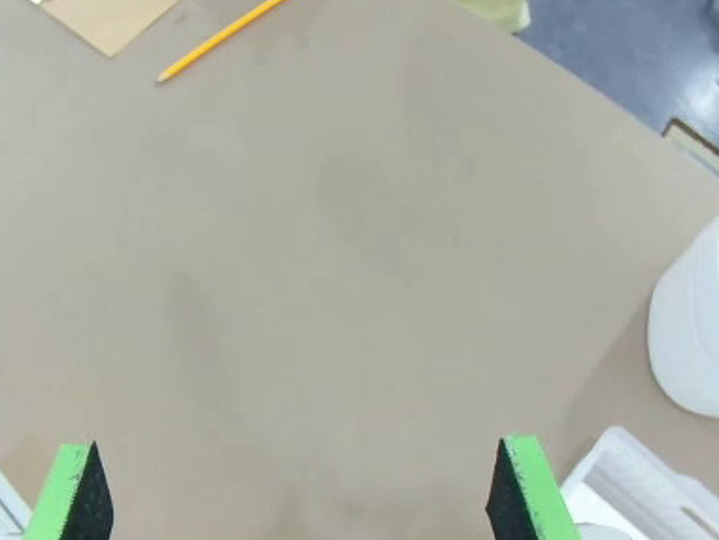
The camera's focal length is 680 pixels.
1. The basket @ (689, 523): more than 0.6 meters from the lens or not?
nope
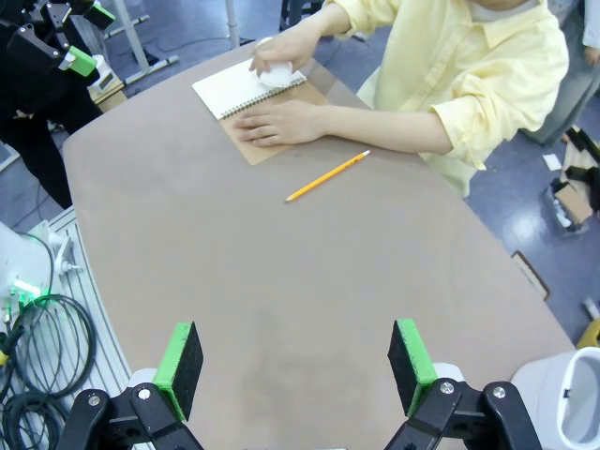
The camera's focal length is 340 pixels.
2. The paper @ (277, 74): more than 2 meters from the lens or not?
nope
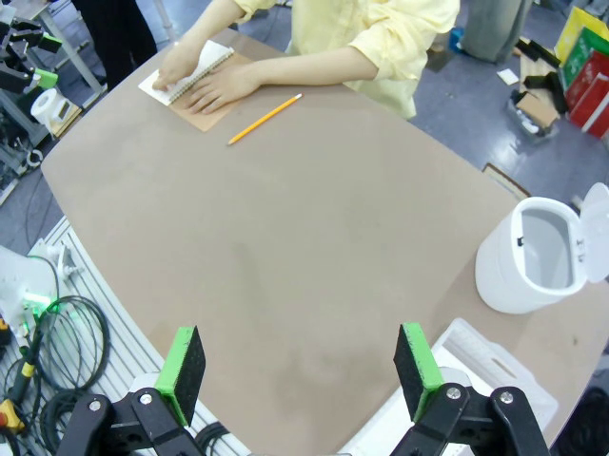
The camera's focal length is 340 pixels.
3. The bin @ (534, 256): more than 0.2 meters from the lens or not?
yep
